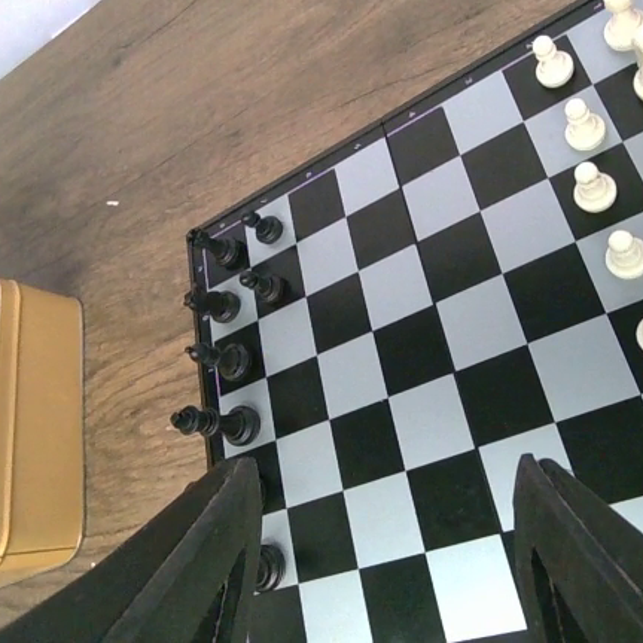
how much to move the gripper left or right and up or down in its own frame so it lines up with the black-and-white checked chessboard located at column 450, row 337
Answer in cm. right 2.7 / down 5.2
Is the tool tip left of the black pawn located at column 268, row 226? No.
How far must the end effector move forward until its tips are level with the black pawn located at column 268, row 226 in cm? 21.8
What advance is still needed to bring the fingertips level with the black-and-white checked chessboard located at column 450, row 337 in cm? 14.1
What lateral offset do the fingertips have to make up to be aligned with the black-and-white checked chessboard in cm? right 2.7
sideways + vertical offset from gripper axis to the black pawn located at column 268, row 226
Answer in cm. left 6.1 / down 3.0
